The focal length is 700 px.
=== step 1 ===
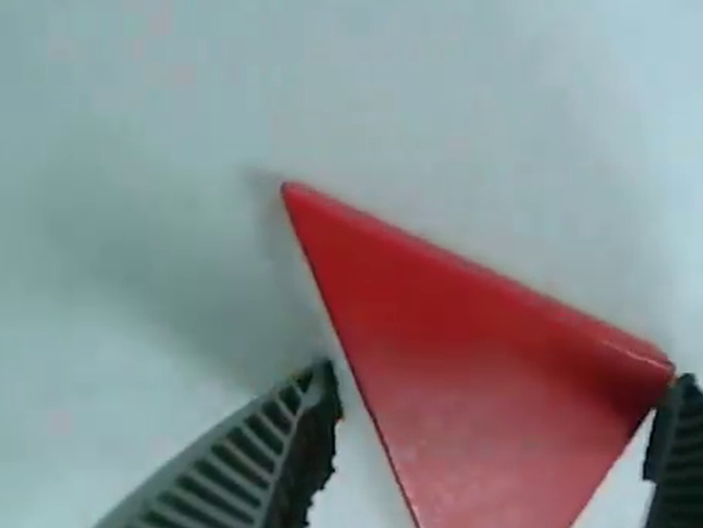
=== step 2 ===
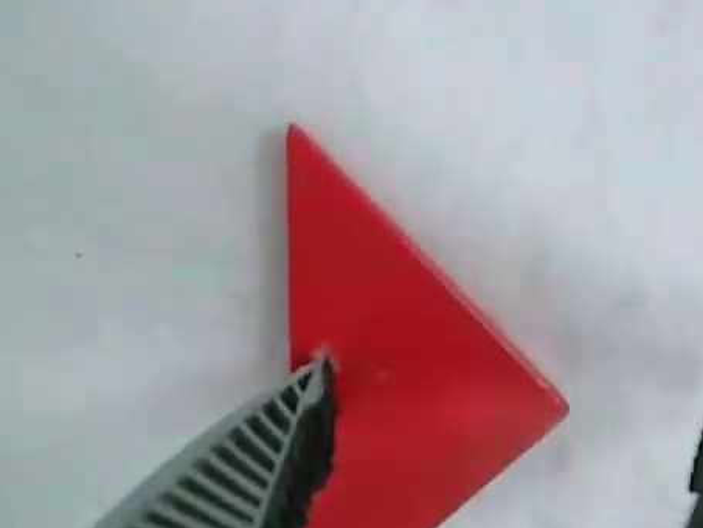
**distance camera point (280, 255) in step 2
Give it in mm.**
In camera coordinates, point (280, 255) in step 2 has a depth of 128 millimetres.

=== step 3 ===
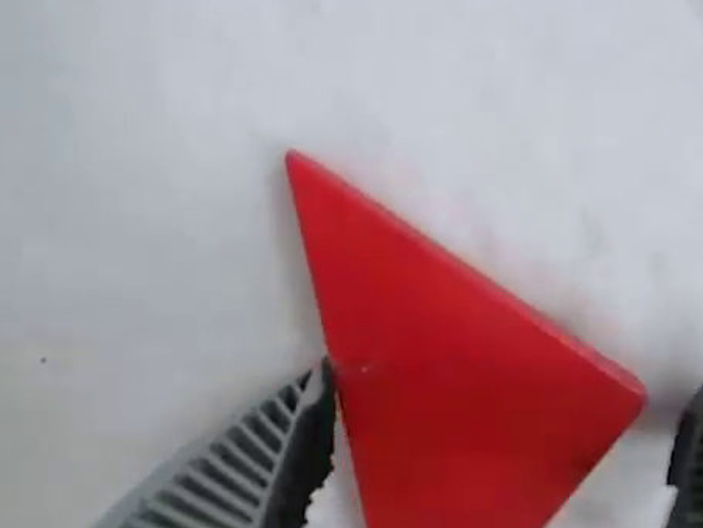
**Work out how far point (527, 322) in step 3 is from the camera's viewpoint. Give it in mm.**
Seen from the camera, point (527, 322) in step 3 lies at a depth of 115 millimetres.

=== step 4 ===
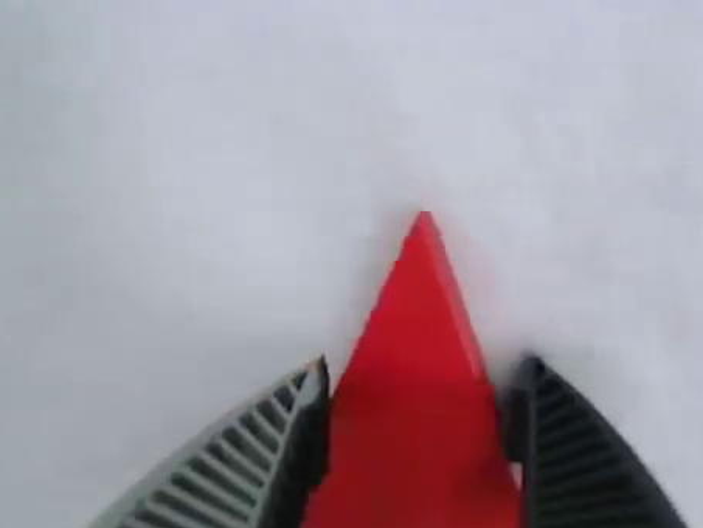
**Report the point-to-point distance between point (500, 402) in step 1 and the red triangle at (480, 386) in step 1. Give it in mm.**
A string stretched from point (500, 402) in step 1 to the red triangle at (480, 386) in step 1 would measure 5 millimetres.

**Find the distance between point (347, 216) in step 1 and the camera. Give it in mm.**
Looking through the camera, point (347, 216) in step 1 is about 119 millimetres away.

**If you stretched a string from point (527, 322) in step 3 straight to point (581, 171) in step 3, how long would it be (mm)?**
The distance of point (527, 322) in step 3 from point (581, 171) in step 3 is about 27 millimetres.

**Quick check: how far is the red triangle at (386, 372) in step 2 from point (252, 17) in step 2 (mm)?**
Point (252, 17) in step 2 lies at a distance from the red triangle at (386, 372) in step 2 of about 65 millimetres.

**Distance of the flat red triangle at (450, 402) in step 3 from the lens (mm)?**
The distance from the camera to the flat red triangle at (450, 402) in step 3 is 121 millimetres.

